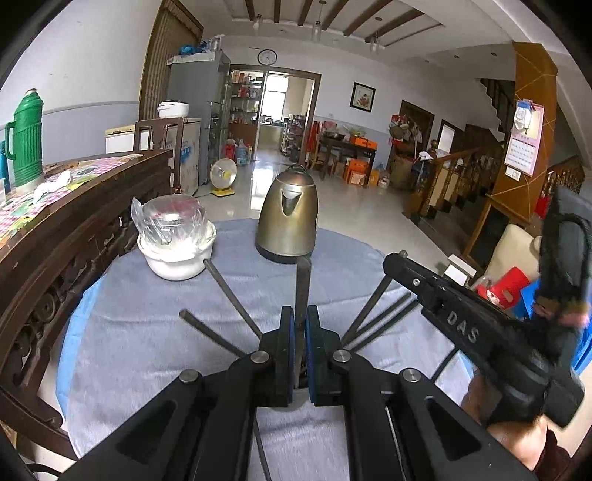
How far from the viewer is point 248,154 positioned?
3.888 m

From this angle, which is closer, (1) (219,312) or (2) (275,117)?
(1) (219,312)

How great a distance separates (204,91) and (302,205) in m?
2.562

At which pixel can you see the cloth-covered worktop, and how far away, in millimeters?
(147,333), 322 millimeters

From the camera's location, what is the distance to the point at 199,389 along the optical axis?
0.203 feet

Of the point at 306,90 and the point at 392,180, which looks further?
the point at 392,180

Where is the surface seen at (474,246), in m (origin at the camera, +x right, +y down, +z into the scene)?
(1.848, -0.080, 1.814)

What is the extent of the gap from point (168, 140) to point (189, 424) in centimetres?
167.2

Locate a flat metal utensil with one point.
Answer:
[302, 285]

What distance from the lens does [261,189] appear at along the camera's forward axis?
2.840 metres

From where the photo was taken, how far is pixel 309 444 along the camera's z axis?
226mm

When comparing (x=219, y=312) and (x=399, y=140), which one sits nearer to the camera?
(x=219, y=312)

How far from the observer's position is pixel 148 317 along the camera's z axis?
1.146 ft

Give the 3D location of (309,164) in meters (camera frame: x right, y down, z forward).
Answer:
(0.270, -1.773, 4.265)

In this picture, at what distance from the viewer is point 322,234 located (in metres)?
0.735

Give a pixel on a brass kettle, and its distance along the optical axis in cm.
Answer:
(289, 218), 50.8 cm

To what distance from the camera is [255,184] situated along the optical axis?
301.4 centimetres

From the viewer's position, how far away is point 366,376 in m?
0.067

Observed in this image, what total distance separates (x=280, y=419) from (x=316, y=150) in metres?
4.379

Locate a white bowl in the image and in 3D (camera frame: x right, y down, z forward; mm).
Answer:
[177,259], at (-220, 10, 385)

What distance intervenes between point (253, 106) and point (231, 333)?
4553 mm
